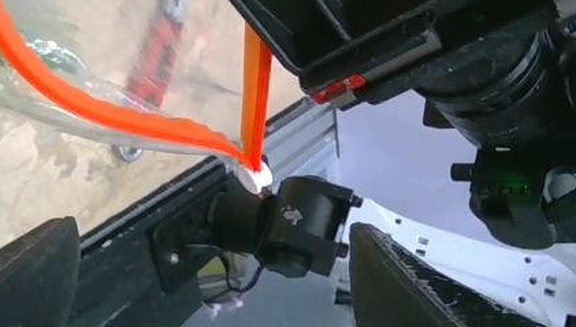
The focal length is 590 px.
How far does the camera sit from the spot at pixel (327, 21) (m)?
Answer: Depth: 0.206 m.
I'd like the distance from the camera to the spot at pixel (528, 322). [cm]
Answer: It's roughly 8.9 cm from the lens.
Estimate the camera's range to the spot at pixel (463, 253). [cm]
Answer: About 51.6 cm.
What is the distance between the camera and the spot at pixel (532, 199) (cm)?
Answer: It's roughly 30.1 cm from the lens.
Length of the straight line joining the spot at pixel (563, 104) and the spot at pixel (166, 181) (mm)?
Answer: Close to 370 mm.
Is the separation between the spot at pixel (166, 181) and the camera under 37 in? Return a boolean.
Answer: True
